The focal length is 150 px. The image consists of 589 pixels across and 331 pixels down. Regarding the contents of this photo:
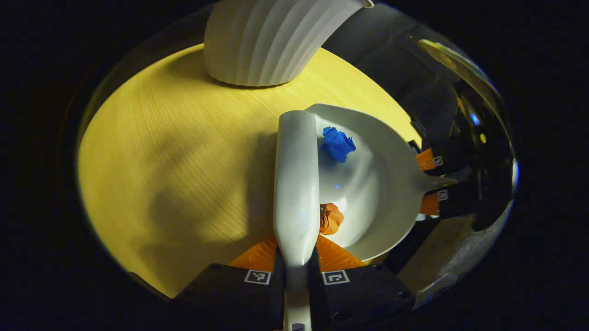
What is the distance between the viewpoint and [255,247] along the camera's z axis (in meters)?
0.10

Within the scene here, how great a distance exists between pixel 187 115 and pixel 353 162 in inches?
9.11

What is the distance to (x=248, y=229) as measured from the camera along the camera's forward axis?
13.9cm

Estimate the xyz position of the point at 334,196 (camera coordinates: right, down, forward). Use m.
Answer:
(0.049, 0.040, 0.174)

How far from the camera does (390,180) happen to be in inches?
7.26

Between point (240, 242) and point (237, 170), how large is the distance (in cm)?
9.0

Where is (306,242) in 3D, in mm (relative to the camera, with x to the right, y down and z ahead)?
(8, 61, 94)

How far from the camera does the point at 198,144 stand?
0.463ft

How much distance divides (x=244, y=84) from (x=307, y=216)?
20.5 cm

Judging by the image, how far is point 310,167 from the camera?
0.11 metres

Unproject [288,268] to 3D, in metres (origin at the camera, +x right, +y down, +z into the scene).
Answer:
(-0.005, 0.086, 0.088)

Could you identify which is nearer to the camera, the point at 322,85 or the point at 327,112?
the point at 327,112

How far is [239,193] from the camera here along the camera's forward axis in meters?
0.15

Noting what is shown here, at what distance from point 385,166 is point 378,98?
0.27 meters

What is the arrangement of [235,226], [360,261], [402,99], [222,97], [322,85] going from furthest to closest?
[402,99]
[322,85]
[222,97]
[235,226]
[360,261]

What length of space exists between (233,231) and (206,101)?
18.8 centimetres

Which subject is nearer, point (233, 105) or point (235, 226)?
point (235, 226)

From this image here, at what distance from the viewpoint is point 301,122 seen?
0.12m

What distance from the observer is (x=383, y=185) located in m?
0.19

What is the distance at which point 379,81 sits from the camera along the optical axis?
51.4cm

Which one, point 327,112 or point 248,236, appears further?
point 327,112

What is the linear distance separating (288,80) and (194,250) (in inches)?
11.45

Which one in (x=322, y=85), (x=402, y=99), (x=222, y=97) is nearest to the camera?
(x=222, y=97)
